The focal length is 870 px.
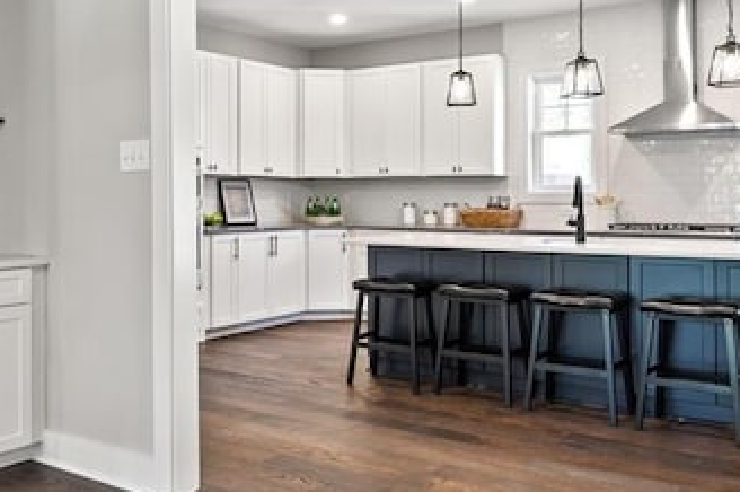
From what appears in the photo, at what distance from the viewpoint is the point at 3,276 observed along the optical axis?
3.56 m

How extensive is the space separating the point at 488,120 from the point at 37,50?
184 inches

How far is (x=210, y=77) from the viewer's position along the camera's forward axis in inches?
281

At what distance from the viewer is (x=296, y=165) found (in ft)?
26.8

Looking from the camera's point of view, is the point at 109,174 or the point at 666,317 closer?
the point at 109,174

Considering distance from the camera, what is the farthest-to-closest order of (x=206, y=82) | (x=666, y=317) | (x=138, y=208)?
(x=206, y=82), (x=666, y=317), (x=138, y=208)

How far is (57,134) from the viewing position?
369 centimetres

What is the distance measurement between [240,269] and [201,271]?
0.39 meters

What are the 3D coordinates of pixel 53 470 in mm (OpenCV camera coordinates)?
(-1345, 950, 3656)

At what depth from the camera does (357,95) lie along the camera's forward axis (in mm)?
8311

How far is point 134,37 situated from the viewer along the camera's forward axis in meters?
3.39

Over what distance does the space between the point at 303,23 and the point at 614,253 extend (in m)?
3.86

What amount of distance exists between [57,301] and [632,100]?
16.6 ft

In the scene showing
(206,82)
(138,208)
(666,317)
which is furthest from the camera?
(206,82)

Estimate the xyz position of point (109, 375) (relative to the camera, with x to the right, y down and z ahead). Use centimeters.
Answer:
(-108, 54, 356)

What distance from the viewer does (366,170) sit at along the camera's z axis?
328 inches

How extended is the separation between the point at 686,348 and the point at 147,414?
2741mm

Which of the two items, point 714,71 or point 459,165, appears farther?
point 459,165

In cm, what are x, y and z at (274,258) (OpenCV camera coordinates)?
(-83, 10, 749)

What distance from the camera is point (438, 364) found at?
515 centimetres

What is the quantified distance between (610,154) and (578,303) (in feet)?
10.0

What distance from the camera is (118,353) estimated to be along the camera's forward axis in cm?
353

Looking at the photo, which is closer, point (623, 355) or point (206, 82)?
point (623, 355)
